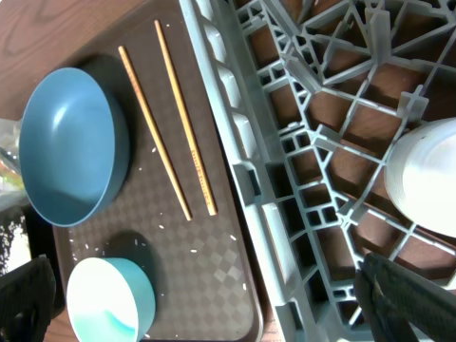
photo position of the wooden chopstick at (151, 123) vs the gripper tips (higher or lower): higher
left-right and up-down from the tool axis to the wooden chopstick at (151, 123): left by 6.0 cm; down by 3.3 cm
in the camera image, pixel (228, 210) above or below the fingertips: above
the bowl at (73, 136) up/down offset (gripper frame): down by 7.1 cm
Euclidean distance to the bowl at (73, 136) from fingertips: 40.6 cm
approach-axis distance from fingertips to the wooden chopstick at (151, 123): 28.6 cm
